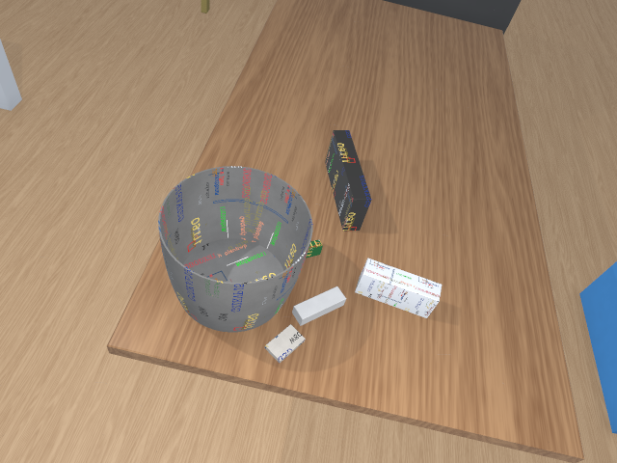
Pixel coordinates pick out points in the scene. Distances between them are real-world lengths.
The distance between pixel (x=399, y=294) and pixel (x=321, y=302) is 137 millimetres.
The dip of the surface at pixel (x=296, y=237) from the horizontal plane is 85°.
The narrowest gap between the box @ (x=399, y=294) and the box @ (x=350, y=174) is 108 millimetres.
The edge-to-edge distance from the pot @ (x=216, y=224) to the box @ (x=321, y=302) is 16 millimetres.
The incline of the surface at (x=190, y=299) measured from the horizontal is 85°.
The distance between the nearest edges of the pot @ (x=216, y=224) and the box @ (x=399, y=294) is 111 millimetres.
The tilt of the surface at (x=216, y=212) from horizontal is 84°.
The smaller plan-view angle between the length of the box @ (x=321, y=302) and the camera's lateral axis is 32°.
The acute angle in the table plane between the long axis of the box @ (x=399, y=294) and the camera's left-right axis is 18°.
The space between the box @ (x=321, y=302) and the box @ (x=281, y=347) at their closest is 14 millimetres.
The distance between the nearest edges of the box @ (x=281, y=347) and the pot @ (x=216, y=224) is 29 millimetres.
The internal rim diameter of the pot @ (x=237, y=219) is 219 millimetres.
